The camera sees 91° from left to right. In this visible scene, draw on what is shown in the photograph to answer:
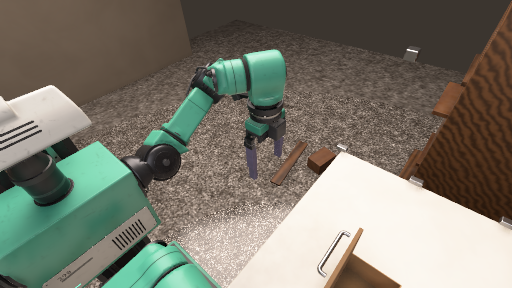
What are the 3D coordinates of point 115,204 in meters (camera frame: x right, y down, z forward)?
(-0.293, 0.126, 0.528)

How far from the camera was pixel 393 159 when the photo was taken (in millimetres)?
1961

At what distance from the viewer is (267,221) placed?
1631mm

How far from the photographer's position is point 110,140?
2.301 metres

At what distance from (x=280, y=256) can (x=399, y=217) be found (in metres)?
0.418

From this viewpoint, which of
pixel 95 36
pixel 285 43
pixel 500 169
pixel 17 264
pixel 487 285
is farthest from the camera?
pixel 285 43

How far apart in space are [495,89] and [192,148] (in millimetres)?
1920

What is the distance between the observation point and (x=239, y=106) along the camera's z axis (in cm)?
258.9

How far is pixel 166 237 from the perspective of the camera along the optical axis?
1587mm

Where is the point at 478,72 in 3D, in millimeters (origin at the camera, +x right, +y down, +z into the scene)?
(936, -301, 1065)

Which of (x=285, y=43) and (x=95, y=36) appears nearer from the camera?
(x=95, y=36)

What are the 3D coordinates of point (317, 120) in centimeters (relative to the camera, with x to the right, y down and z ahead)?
(57.3, -21.9, 235.8)

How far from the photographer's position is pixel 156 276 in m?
0.293

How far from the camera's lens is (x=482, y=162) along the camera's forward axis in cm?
124.7

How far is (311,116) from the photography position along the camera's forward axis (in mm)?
2407

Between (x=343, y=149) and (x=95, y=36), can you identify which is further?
(x=95, y=36)

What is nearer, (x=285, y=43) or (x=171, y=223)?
(x=171, y=223)

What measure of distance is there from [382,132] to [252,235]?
1.442m

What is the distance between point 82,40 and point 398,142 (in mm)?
3092

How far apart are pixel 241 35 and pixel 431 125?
9.722ft

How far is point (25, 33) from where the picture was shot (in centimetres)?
217.1

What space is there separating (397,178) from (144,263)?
3.046ft

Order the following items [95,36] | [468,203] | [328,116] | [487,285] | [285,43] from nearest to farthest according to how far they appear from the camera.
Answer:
[487,285] < [468,203] < [328,116] < [95,36] < [285,43]
